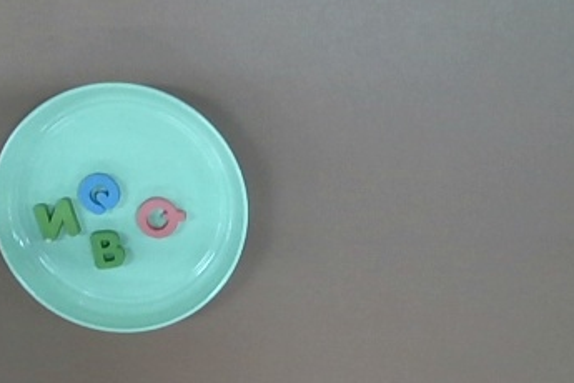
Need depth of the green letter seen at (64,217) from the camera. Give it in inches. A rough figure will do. ~20 inches
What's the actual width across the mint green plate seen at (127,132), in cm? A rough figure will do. ~20 centimetres
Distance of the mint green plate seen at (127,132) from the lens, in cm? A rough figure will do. ~50 centimetres
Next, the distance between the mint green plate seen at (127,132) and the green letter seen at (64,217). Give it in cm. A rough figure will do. ~9 centimetres
